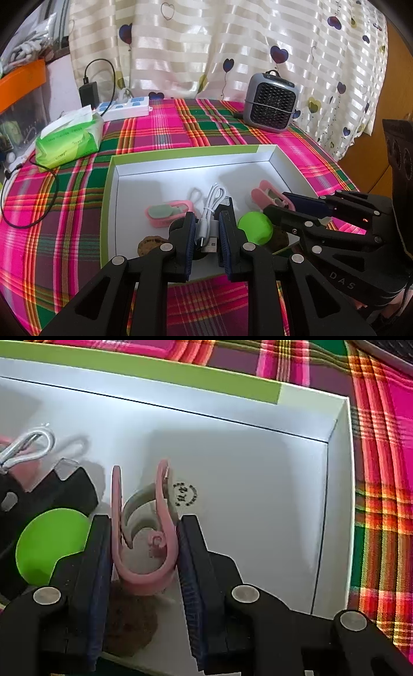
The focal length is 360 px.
Query: Now determine: the point at <344, 498> or the point at <209, 425>, which is farther from the camera?
Result: the point at <209, 425>
Query: Distance of the point at <265, 573> from the lens? A rough figure will do.
Result: approx. 159 mm
Query: Given the point at <56, 505> and the point at <201, 551>, return the one closer to the camera.
Result: the point at <201, 551>
Query: Between the point at <119, 426> and the point at <344, 498>, what's the distance? A rough figure will do.
Result: approx. 131 mm
Query: the depth at the point at <404, 392>? A rough figure will do.
Result: approx. 241 mm
